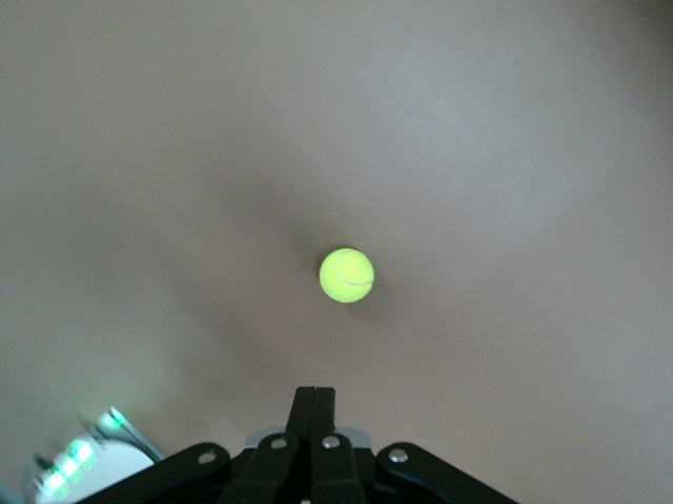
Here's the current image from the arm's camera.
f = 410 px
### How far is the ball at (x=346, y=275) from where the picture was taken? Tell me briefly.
The ball at (x=346, y=275) sits 19.3 inches from the camera.

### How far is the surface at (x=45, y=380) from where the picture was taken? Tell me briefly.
The surface at (x=45, y=380) sits 23.8 inches from the camera.

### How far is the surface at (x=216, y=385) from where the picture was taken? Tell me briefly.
The surface at (x=216, y=385) sits 23.3 inches from the camera.

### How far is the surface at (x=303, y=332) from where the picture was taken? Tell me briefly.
The surface at (x=303, y=332) sits 21.9 inches from the camera.

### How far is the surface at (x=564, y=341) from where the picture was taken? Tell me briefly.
The surface at (x=564, y=341) sits 20.8 inches from the camera.

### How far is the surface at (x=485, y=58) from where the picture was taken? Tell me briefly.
The surface at (x=485, y=58) sits 17.8 inches from the camera.

